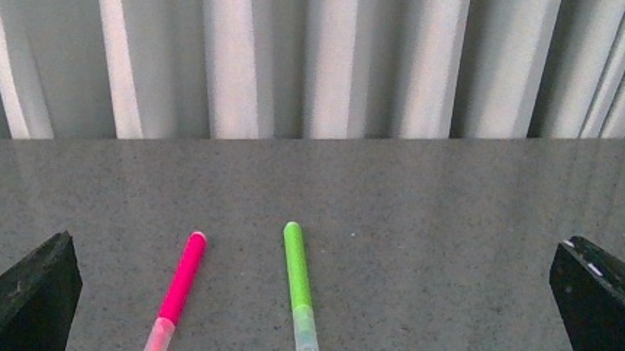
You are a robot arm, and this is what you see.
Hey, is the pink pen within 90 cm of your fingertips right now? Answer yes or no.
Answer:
yes
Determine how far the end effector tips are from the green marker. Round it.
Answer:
36 cm
